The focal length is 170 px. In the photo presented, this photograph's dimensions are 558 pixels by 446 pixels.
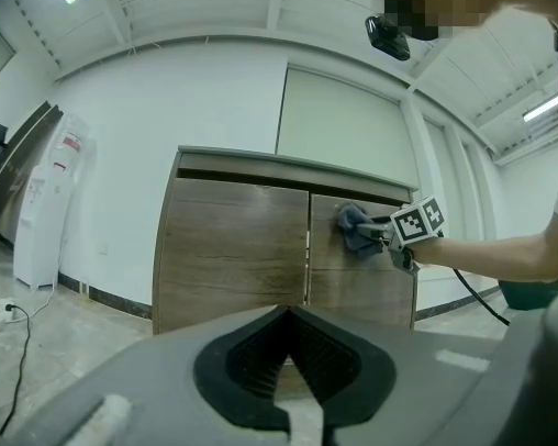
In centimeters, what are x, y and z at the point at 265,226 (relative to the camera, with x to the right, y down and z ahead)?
(-3.3, 0.9, 40.0)

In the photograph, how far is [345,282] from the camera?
1.307ft

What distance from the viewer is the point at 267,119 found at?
1.080 m

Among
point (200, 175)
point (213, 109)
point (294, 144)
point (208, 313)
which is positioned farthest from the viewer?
point (294, 144)

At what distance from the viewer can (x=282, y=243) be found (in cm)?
39.8

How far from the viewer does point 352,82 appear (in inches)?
58.73

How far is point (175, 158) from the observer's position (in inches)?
15.51

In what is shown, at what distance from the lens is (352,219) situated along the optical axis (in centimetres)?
40.1

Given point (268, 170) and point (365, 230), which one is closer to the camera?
point (365, 230)

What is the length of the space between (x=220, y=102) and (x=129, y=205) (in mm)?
964

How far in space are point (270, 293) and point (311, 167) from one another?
0.348 m

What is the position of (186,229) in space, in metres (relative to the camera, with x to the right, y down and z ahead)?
(-0.223, 0.014, 0.369)

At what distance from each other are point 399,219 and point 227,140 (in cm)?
107.2

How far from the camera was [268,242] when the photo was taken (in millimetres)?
394

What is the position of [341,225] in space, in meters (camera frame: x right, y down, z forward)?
(0.161, 0.007, 0.412)

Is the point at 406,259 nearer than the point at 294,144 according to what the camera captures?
Yes

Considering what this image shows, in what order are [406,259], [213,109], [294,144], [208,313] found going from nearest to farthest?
[406,259] → [208,313] → [213,109] → [294,144]

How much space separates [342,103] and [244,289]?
1.889 meters

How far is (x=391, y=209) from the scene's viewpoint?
458mm

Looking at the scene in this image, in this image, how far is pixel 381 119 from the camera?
1467 mm

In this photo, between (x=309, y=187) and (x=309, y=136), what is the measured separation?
1091mm

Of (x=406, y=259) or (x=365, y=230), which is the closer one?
(x=406, y=259)

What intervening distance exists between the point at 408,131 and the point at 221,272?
2.327 metres
